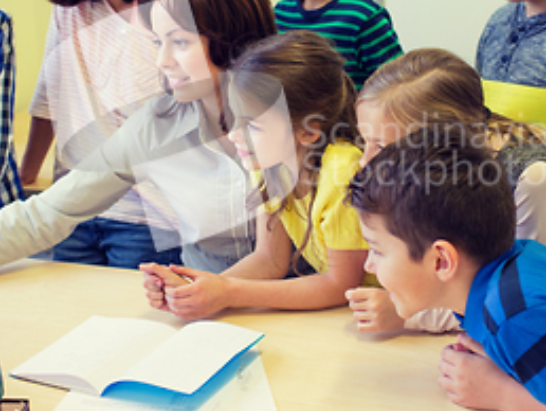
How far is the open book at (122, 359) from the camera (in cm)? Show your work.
Opposite edges: (11, 375), (262, 334)
Real size ≈ 36.2 cm
Size in pixels = sqrt((262 - 11)^2 + (375 - 334)^2) = 254 px
Focal length ≈ 720 px
Depth = focal length * real size / size in pixels = 720 * 36.2 / 254 = 102.6 cm
